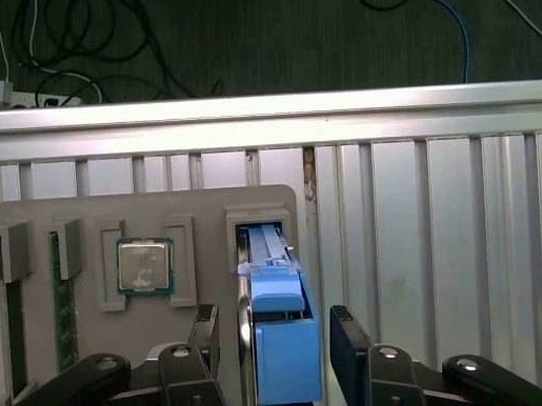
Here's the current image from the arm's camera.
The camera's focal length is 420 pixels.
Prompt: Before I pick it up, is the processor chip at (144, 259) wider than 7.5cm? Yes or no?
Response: No

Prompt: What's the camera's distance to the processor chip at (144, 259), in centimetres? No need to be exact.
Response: 27

